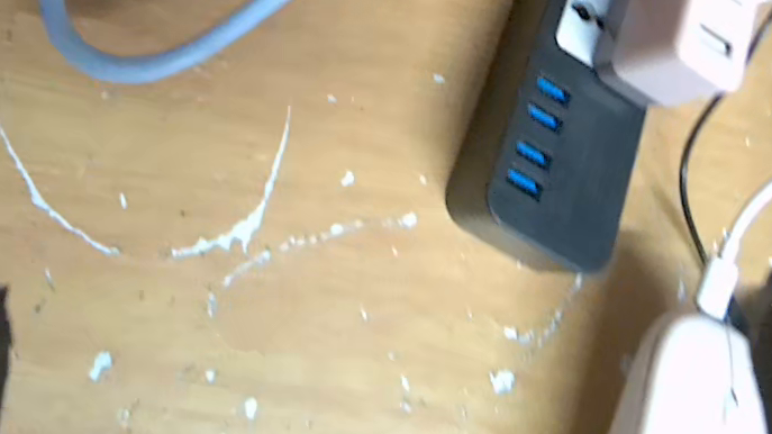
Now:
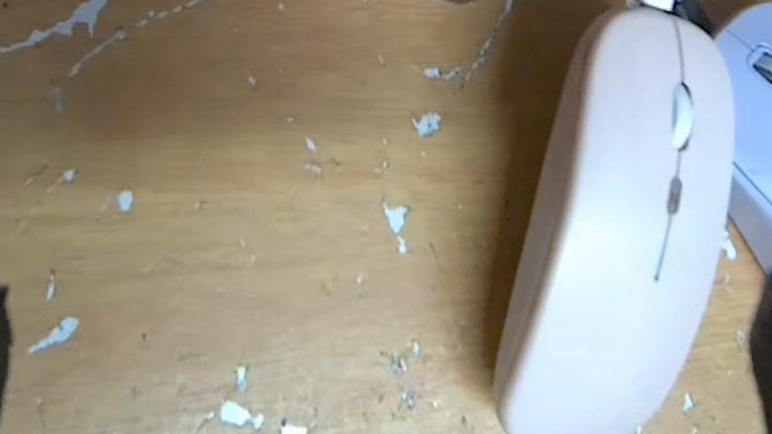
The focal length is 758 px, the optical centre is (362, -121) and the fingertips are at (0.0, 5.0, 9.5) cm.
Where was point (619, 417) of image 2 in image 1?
out of view
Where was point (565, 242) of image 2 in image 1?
out of view
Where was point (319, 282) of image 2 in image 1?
out of view
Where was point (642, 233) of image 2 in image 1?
out of view
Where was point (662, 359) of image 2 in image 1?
out of view
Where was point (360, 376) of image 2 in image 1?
out of view
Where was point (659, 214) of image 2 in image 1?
out of view
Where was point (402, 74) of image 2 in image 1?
[485, 330]
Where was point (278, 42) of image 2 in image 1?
[388, 282]
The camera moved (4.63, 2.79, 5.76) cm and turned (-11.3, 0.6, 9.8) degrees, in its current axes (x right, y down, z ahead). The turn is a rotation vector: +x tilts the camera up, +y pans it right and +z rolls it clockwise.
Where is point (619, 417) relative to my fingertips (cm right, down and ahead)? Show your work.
Match in image 1: out of view, so can't triangulate
Depth by eye ≈ 18.7 cm
Right of the camera ≈ 6.3 cm
Down from the camera ≈ 12.4 cm
Offset = (right, down, depth) − fingertips = (6.3, 12.4, 18.7) − (0.0, 5.0, 9.5) = (6.3, 7.4, 9.2) cm
If I closed now, would that point be between the fingertips? no
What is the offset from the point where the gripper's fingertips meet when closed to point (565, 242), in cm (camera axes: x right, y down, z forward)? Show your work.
Match in image 1: out of view, so can't triangulate
Depth by eye ≈ 17.8 cm
Right of the camera ≈ 4.7 cm
Down from the camera ≈ 8.0 cm
Offset = (right, down, depth) − fingertips = (4.7, 8.0, 17.8) − (0.0, 5.0, 9.5) = (4.7, 3.0, 8.3) cm
If I closed now, would that point be between the fingertips? no
